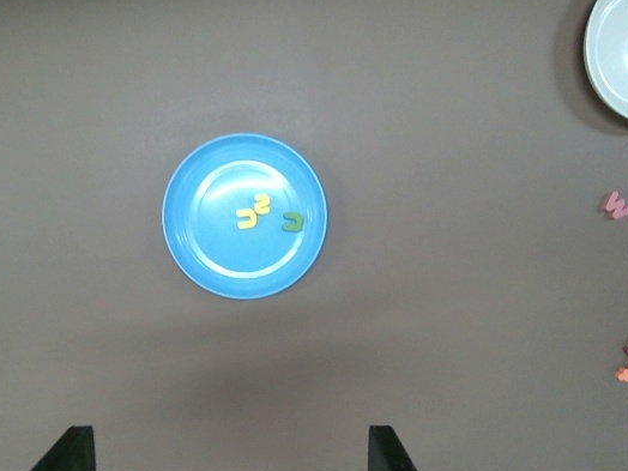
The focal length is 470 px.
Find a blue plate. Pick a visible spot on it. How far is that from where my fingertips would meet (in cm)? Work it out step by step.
Where the fingertips would meet: at (233, 436), depth ≈ 16.4 cm
Blue plate: at (243, 201), depth ≈ 57.5 cm
Ahead = object depth - fingertip depth = 57.5 - 16.4 = 41.1 cm
Right of the fingertips ≈ -1.3 cm
Down from the fingertips ≈ -13.5 cm
Distance = √(ahead² + right² + down²) = √(41.1² + (-1.3)² + (-13.5)²) = 43.3 cm
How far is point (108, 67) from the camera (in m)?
0.559
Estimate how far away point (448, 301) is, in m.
0.595
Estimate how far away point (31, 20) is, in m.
0.552
